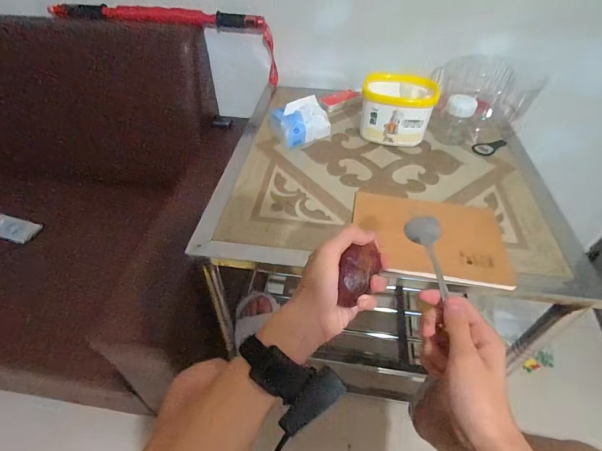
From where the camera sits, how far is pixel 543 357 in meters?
1.061

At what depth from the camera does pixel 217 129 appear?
100.9 cm

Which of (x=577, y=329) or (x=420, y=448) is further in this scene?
(x=577, y=329)

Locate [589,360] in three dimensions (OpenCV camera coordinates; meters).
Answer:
(1.073, 0.502, 1.267)

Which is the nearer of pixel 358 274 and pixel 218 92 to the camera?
pixel 358 274

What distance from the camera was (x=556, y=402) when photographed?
1.345m

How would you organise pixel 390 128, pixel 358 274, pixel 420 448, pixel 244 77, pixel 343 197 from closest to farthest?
1. pixel 358 274
2. pixel 343 197
3. pixel 390 128
4. pixel 420 448
5. pixel 244 77

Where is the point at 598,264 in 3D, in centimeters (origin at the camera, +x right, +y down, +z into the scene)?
(108.2, 14.1, 123.7)

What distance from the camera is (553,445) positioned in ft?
1.177

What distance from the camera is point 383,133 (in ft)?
2.495

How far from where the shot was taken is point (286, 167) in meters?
0.730

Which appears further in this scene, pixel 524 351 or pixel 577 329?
pixel 577 329

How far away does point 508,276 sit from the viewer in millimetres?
531

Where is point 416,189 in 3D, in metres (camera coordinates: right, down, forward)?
(0.232, -0.073, 0.681)

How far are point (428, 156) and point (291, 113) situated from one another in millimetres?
322

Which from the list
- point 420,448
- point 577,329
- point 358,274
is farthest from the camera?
point 577,329

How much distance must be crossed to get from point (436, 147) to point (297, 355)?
2.111ft

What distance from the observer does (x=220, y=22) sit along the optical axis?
3.040 ft

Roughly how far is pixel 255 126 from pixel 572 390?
1.523 metres

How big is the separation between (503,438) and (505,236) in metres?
0.409

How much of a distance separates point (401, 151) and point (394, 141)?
3.2cm

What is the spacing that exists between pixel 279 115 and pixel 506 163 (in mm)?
513

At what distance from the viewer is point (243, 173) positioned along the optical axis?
70.9 cm
